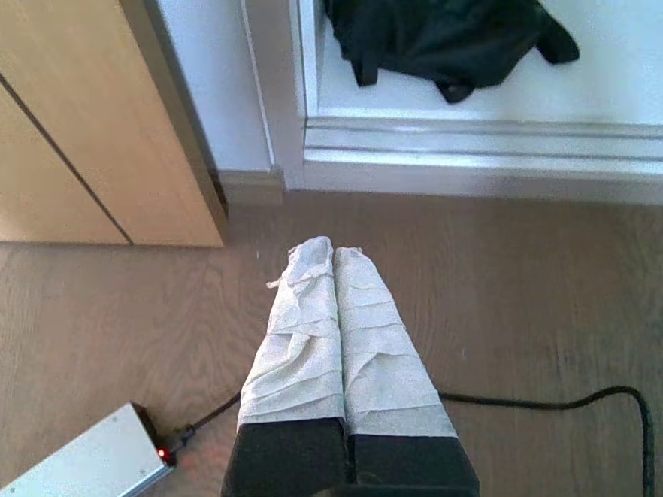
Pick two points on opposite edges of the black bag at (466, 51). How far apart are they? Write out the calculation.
Physical size: about 38.1 cm
Endpoints: (341, 51), (578, 51)
Size in pixels = 578 - 341 = 237 px
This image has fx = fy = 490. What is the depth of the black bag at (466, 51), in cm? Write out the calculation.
Depth = focal length * physical size / size in pixels = 490 * 38.1 / 237 = 78.8 cm
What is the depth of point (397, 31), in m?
0.71
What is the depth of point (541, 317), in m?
0.69
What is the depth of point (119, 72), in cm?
45.2
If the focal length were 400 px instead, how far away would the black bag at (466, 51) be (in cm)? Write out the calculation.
Depth = focal length * physical size / size in pixels = 400 * 38.1 / 237 = 64.3 cm
